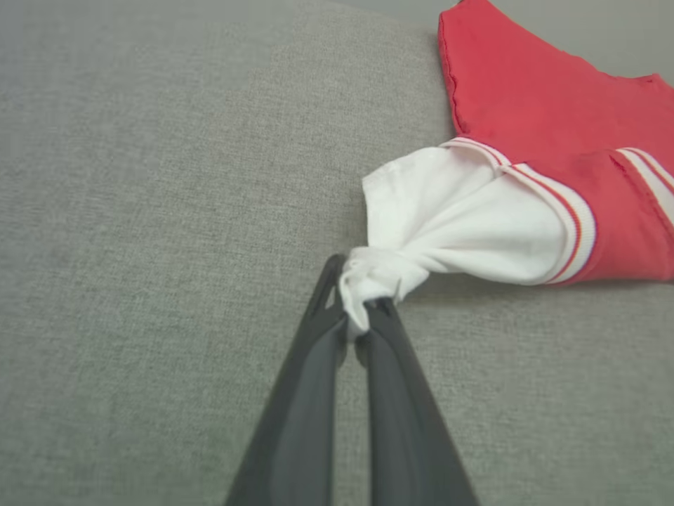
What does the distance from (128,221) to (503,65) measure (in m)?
0.29

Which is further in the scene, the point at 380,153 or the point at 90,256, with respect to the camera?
the point at 380,153

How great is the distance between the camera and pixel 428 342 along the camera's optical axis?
0.14 m

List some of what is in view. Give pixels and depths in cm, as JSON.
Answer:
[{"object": "garment", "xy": [554, 105], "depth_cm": 24.6}]

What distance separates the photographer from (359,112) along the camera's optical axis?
210 mm

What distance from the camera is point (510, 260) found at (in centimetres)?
13.2

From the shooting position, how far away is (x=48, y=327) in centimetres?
11.9

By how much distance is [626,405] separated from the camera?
0.15 meters

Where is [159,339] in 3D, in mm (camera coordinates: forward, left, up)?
(124, 64, -31)

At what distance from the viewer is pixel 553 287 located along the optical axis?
0.17 metres

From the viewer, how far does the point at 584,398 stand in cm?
14.4

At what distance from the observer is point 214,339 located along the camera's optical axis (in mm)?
128

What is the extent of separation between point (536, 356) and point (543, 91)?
213 mm

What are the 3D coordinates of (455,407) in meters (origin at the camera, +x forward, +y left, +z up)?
(0.133, -0.046, -0.060)

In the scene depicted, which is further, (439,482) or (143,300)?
(143,300)

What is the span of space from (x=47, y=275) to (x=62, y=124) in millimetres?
89

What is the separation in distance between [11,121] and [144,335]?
140 mm
